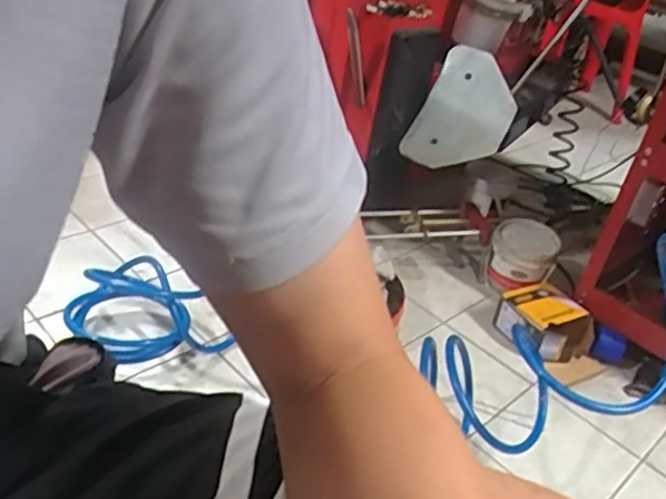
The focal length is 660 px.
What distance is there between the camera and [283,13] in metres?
0.247

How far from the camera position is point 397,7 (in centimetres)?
113.8

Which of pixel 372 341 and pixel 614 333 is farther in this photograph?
pixel 614 333

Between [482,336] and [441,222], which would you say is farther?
[441,222]

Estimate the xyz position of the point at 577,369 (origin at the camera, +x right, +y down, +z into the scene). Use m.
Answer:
(0.436, 0.214, 1.179)

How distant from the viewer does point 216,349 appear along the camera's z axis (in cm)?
108.2

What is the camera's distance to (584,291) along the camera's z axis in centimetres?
121.3

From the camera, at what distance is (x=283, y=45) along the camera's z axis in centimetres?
24.9

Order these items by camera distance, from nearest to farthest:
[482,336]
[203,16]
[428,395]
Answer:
[203,16], [428,395], [482,336]

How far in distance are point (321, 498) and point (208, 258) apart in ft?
0.377

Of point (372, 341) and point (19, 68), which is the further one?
point (372, 341)

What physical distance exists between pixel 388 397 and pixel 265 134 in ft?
0.430

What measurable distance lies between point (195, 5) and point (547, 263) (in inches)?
43.95

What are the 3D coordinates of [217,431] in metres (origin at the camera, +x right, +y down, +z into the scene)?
(-0.065, 0.102, 0.371)

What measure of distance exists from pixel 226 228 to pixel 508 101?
0.984 meters

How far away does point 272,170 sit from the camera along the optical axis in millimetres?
262

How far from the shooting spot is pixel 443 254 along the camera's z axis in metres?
1.438

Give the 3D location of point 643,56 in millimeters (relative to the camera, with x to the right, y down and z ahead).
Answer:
(949, -591, 2022)

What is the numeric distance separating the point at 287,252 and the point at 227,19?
0.313 feet

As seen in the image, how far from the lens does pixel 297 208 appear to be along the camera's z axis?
274 millimetres

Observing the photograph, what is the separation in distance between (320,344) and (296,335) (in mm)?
12

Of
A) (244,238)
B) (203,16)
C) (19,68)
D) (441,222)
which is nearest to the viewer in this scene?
(19,68)

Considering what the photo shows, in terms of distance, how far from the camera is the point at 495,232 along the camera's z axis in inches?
50.47
